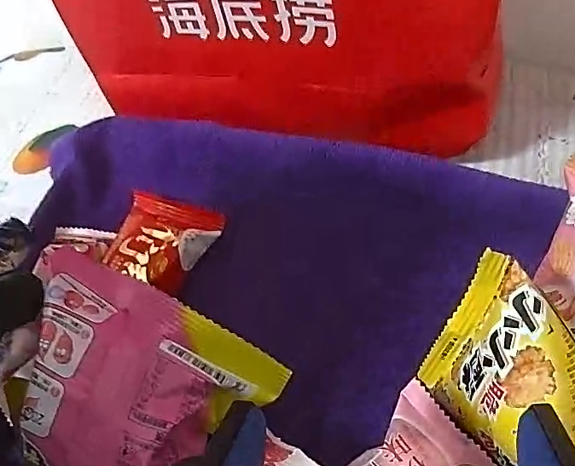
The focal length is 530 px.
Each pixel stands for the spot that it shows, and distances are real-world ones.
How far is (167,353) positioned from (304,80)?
138 millimetres

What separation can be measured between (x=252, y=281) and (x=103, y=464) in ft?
0.361

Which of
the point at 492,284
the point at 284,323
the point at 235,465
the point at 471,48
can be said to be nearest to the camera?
the point at 235,465

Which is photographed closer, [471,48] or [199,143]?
[471,48]

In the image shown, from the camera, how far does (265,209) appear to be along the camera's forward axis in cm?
25.0

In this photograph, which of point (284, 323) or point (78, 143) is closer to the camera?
point (284, 323)

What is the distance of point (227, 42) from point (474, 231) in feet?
0.471

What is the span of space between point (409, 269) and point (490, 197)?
1.85 inches

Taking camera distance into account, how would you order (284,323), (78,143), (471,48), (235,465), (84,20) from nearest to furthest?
(235,465) < (471,48) < (284,323) < (84,20) < (78,143)

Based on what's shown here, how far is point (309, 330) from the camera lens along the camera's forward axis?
0.221 meters

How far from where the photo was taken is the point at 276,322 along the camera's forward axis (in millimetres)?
226

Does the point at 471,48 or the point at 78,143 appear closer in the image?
the point at 471,48

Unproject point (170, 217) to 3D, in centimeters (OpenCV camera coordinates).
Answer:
(-5.7, -0.8, 25.0)

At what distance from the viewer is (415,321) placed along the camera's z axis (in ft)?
0.695

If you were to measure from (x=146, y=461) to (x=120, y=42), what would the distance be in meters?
0.208

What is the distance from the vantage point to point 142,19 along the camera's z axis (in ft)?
0.793

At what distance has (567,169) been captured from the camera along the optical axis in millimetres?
175

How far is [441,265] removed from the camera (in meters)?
0.219

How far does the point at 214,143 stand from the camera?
0.841ft

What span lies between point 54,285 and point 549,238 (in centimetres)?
19.8

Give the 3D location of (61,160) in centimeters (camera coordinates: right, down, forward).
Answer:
(-12.9, -4.2, 27.6)

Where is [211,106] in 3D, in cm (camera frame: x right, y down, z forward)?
(-4.2, -6.8, 27.7)

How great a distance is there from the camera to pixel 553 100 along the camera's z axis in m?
0.281
